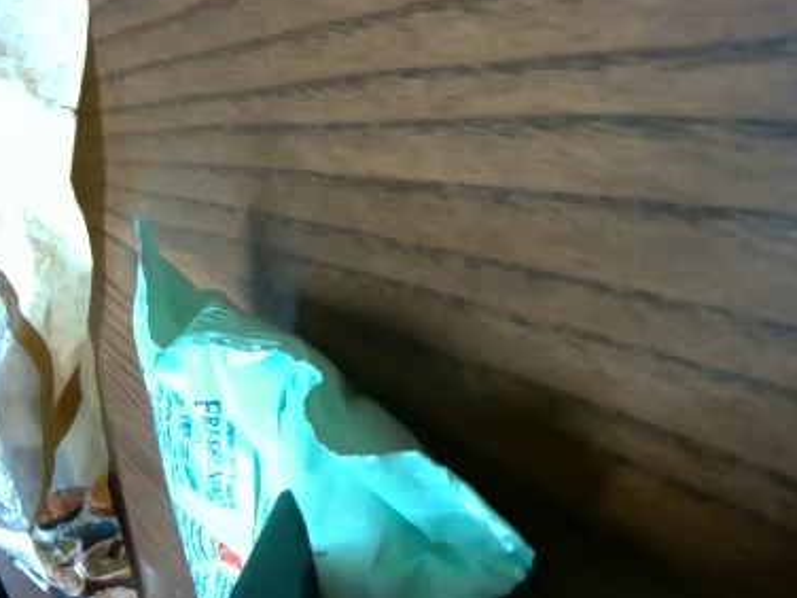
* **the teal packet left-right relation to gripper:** Left.
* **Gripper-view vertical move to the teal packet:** Up.
